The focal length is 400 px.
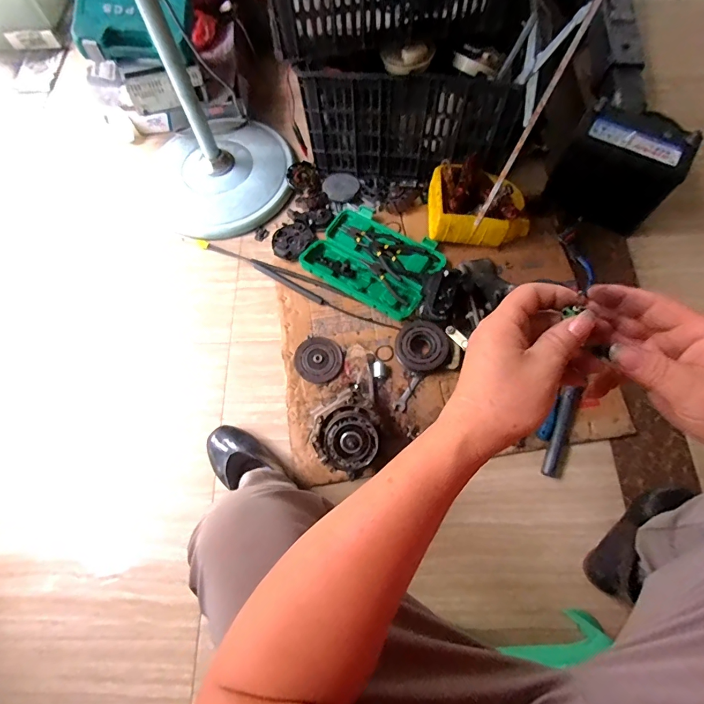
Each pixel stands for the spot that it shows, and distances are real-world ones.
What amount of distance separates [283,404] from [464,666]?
1.947ft

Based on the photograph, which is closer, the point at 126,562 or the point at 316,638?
the point at 316,638

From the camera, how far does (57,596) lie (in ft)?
2.54

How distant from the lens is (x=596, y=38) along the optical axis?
1.11 metres

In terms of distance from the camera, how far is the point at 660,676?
36.7cm

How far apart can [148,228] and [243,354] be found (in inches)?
18.99

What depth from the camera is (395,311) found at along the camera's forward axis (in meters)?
0.89

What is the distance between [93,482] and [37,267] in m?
0.61

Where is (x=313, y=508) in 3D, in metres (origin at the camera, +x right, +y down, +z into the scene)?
(-0.038, 0.155, 0.400)

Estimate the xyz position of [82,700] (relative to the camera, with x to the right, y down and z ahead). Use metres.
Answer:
(-0.474, 0.614, 0.708)

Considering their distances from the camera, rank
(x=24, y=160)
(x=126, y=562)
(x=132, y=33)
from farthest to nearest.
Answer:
(x=24, y=160)
(x=132, y=33)
(x=126, y=562)

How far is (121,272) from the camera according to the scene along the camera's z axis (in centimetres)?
106.6

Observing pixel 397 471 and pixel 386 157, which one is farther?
pixel 386 157

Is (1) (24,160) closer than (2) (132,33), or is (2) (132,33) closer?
(2) (132,33)

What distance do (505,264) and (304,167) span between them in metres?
0.59

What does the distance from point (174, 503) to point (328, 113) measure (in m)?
0.94

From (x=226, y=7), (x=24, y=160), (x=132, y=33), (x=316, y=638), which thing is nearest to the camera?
(x=316, y=638)

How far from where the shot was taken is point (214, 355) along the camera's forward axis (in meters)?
0.96

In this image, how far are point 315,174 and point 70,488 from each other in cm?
97.3

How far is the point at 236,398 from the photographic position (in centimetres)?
88.1

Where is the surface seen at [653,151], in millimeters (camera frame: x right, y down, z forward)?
(626, -416, 834)

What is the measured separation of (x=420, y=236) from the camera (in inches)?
38.33

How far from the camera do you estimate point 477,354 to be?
0.27 m
